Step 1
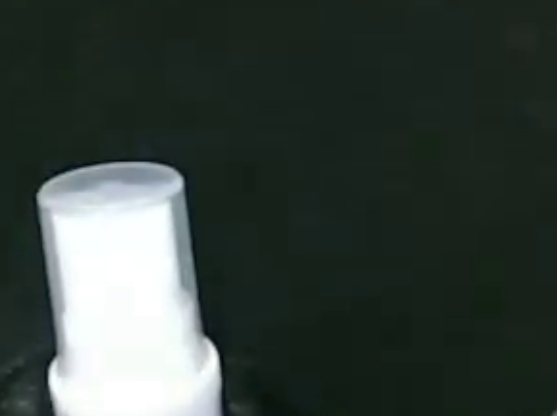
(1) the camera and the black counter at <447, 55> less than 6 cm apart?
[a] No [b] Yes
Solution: [a]
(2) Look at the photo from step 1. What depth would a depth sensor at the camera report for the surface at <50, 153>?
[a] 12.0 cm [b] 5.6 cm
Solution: [a]
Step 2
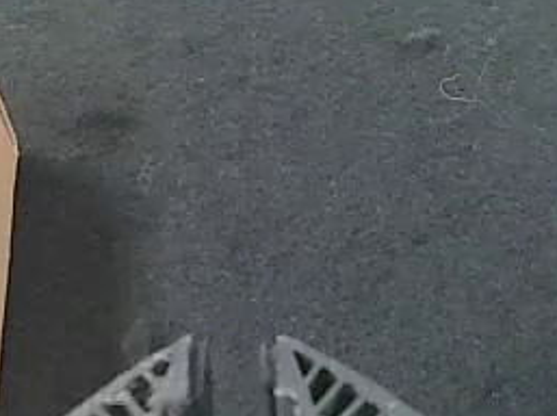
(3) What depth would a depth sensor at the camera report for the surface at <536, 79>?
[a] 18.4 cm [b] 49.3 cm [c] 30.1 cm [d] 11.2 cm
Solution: [c]
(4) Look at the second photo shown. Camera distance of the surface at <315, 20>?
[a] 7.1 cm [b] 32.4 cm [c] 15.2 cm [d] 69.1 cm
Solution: [b]
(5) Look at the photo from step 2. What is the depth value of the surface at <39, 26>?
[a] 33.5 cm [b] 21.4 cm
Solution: [a]
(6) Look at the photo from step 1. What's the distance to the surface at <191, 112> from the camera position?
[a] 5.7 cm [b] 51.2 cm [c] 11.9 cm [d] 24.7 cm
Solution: [c]
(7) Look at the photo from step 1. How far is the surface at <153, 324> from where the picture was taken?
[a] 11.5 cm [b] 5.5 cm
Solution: [a]
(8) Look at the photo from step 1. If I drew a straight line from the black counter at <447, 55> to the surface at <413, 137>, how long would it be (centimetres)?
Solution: 1.1 cm.
